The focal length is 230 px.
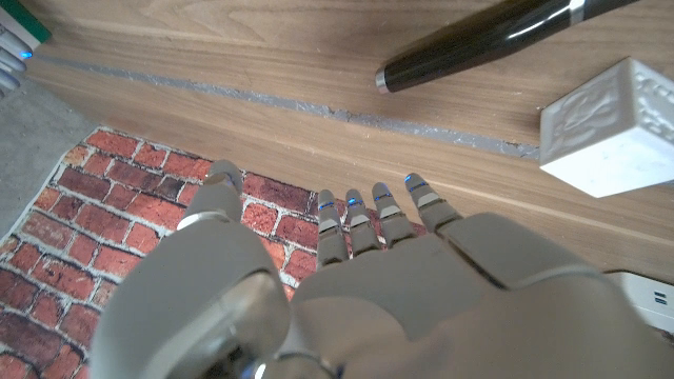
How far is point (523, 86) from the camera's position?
0.185 m

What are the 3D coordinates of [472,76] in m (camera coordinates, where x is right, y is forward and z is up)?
(0.116, 0.193, 0.090)

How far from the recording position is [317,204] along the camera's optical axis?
55.1 centimetres

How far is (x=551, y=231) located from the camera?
13.28 inches

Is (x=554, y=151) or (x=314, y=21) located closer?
(x=554, y=151)

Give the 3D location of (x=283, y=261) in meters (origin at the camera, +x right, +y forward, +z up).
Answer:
(-0.105, 0.515, -0.133)

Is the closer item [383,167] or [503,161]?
[503,161]

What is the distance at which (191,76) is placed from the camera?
1.124 feet

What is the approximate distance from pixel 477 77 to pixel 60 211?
100.8 cm

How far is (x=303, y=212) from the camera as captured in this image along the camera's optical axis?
550mm

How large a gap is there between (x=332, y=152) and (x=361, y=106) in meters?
0.115

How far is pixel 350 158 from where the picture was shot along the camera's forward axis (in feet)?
1.213

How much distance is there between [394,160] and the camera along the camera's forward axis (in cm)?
33.0

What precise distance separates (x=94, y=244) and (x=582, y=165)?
36.26 inches

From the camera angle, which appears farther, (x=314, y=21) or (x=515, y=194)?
(x=515, y=194)

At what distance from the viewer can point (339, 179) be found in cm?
44.9

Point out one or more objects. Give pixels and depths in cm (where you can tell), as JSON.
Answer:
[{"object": "small white cube", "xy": [616, 126]}, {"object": "glossy spatula handle", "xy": [474, 41], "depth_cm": 15.9}]

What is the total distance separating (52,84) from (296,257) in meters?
0.739
